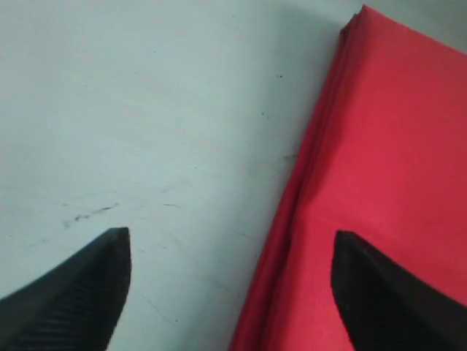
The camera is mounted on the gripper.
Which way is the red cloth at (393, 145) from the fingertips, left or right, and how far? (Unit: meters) Right by 0.094 meters.
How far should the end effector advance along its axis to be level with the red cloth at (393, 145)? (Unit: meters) 0.102 meters.
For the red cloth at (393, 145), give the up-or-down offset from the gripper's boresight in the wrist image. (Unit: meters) Up by 0.004 meters.
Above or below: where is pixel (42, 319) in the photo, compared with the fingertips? Below.
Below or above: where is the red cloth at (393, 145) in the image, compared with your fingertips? Above.
